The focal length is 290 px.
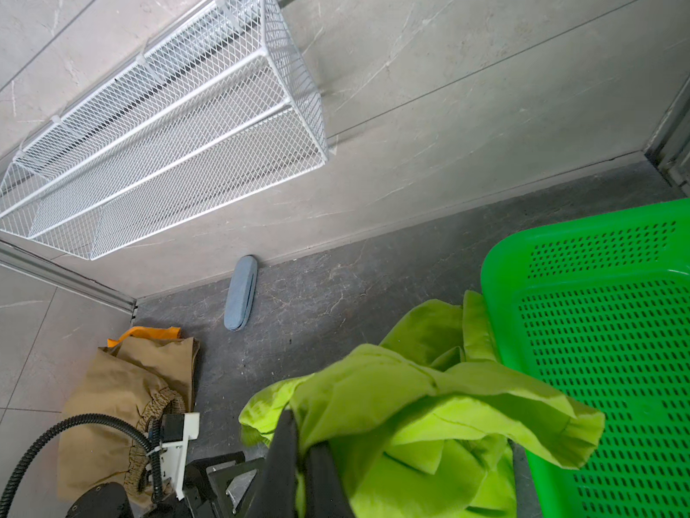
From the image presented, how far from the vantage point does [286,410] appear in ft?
0.289

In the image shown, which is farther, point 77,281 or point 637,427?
point 77,281

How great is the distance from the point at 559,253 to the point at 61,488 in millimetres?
942

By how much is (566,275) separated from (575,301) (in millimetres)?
33

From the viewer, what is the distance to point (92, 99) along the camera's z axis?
0.297 meters

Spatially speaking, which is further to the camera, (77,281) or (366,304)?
(77,281)

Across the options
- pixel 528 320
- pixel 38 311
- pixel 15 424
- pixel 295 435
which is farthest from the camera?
pixel 38 311

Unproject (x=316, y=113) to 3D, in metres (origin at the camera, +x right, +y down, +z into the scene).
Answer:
(-0.034, -0.149, 0.318)

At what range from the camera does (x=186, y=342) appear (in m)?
0.579

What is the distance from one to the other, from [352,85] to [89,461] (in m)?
0.768

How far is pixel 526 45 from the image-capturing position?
1.207 feet

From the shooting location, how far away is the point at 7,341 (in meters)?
0.522

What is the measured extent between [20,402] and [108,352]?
0.613 ft

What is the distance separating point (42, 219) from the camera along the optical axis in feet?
1.117

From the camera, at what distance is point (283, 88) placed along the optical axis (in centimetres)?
23.2

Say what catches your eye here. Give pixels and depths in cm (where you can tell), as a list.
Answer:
- khaki shorts (114, 403): 51.6 cm
- blue-grey case (241, 293): 60.5 cm
- green perforated basket (621, 358): 40.6 cm
- orange shorts (142, 333): 65.5 cm
- cloth (418, 403)

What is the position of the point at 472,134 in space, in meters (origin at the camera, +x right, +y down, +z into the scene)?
(0.182, -0.171, 0.461)

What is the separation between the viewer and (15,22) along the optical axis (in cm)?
25.1
